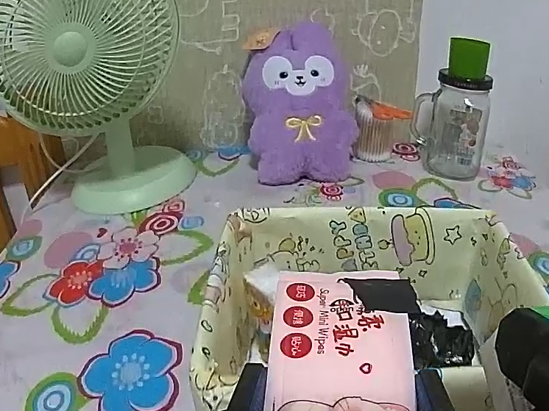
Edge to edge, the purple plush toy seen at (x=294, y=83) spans 12.2 cm.
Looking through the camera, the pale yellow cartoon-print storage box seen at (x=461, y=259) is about 34.0 cm away.
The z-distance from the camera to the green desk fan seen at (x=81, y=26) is 33.4 cm.
